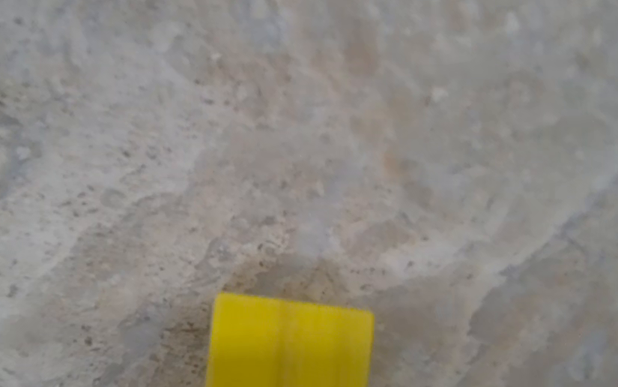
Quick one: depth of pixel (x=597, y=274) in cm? about 11.8 centimetres
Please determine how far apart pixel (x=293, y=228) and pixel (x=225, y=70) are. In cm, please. about 3.4 centimetres
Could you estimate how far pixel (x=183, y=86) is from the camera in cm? about 10.9 centimetres
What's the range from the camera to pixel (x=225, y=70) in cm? about 11.1 centimetres
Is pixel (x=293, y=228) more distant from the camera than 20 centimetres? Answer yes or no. no
